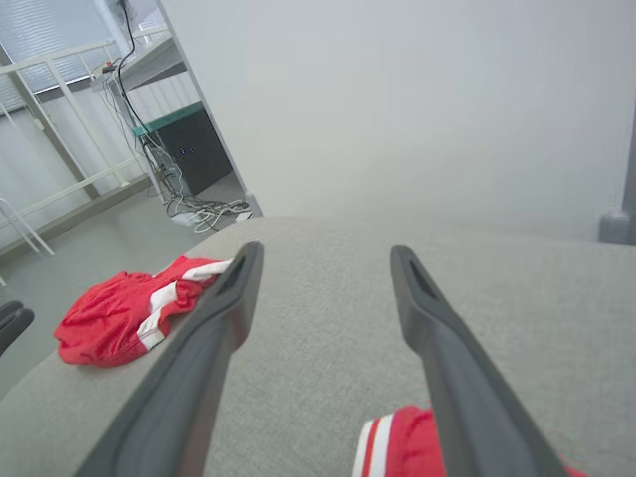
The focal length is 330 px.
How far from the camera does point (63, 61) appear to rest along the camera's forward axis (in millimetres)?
2549

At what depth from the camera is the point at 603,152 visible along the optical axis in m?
0.432

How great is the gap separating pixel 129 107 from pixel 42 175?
140.0cm

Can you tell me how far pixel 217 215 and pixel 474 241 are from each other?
5.025 feet

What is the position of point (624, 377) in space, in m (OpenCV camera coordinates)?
(0.178, 0.081, 0.175)

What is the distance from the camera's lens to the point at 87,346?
0.330 meters

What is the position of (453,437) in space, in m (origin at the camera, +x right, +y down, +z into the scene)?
(0.026, 0.038, 0.061)

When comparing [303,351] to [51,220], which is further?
[51,220]

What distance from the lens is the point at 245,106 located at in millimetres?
870

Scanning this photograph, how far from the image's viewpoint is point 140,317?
0.349 metres

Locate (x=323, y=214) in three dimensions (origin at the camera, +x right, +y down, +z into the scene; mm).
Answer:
(16, -69, 927)

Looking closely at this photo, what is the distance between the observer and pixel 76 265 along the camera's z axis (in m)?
1.914

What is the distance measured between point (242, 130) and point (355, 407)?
0.876 metres

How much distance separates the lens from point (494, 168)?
545mm

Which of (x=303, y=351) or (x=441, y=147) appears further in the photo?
(x=441, y=147)

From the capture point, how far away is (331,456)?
0.196 metres

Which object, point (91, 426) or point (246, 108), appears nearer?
point (91, 426)

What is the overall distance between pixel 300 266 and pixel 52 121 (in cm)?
316.8

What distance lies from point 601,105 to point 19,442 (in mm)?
775

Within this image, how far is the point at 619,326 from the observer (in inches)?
8.00

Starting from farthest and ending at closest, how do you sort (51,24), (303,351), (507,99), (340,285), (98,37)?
(98,37), (51,24), (507,99), (340,285), (303,351)

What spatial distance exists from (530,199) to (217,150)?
2.174 m

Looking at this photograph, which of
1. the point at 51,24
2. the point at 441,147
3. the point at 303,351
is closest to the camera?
the point at 303,351
